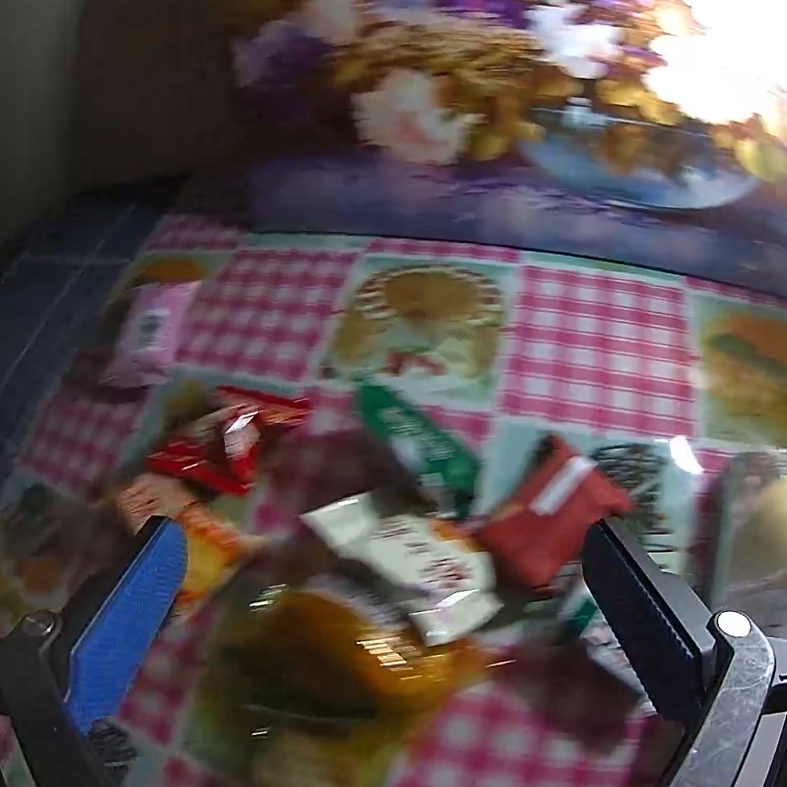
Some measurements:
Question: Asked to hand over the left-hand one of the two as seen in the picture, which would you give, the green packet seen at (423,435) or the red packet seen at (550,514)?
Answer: the green packet

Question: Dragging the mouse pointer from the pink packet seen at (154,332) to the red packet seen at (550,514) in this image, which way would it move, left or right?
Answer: right

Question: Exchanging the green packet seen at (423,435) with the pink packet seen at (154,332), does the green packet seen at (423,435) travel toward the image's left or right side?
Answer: left

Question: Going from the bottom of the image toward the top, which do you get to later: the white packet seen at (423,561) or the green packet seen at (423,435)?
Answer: the green packet

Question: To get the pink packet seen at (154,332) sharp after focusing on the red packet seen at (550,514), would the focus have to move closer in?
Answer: no

